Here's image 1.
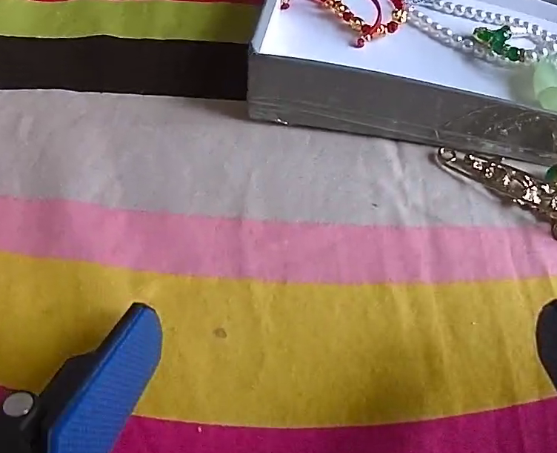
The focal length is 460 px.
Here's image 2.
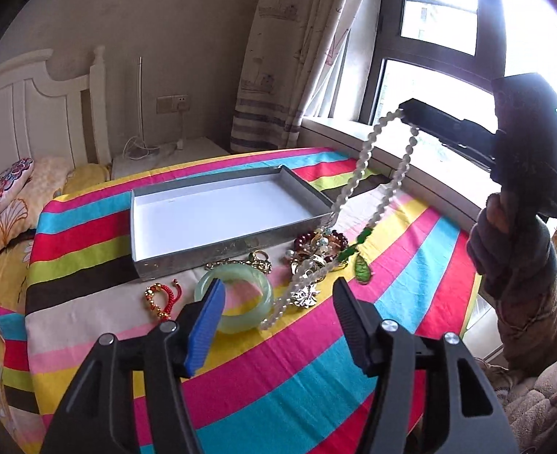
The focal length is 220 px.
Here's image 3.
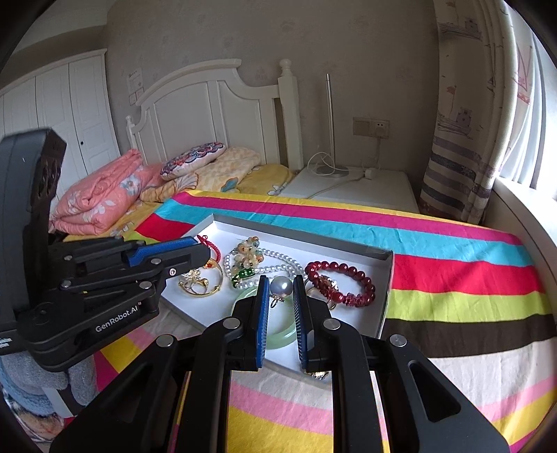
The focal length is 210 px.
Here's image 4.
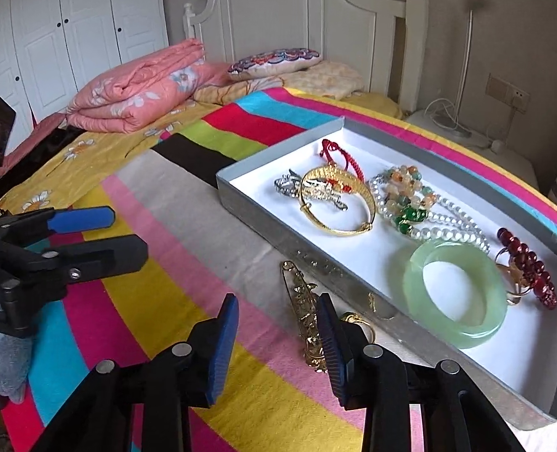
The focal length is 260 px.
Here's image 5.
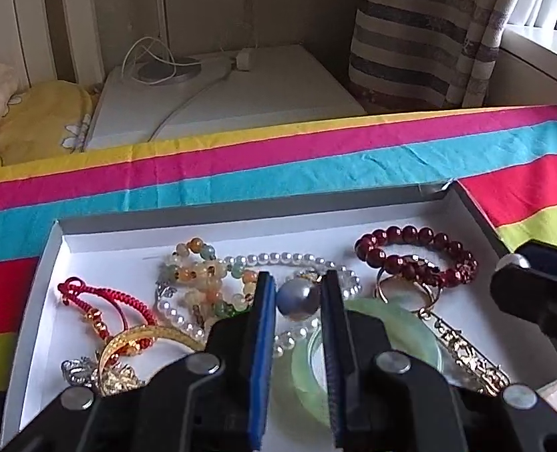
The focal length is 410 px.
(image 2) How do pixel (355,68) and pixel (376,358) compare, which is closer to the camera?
The closer one is pixel (376,358).

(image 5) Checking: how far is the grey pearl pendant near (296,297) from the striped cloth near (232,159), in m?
It comes to 0.251 meters.

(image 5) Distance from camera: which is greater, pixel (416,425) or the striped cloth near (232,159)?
It would be the striped cloth near (232,159).

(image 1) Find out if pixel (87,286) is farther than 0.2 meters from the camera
no

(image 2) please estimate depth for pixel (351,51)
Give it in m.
Roughly 0.712 meters from the viewpoint.

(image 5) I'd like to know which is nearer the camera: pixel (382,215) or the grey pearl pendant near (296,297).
The grey pearl pendant near (296,297).

